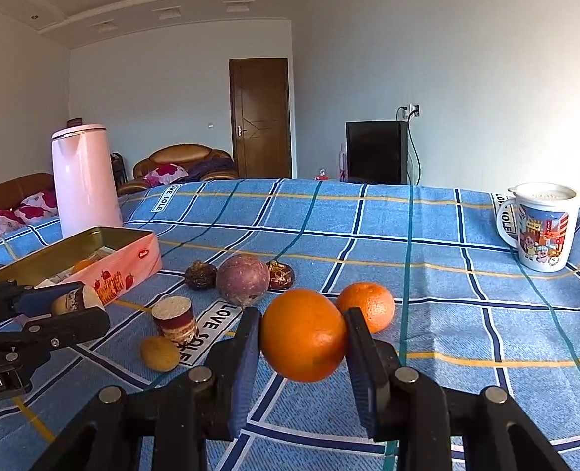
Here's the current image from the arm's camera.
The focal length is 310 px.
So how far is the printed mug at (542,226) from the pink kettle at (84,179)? Straight line: 0.707 meters.
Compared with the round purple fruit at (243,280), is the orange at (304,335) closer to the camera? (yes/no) yes
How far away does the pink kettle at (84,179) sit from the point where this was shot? Approximately 0.462 meters.
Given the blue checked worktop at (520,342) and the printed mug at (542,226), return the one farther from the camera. Looks like the printed mug.
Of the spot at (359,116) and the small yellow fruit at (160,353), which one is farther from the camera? The spot at (359,116) is further.
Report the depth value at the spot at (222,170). Roughly 3.595 meters.
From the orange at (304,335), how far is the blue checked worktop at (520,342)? About 0.200 meters.
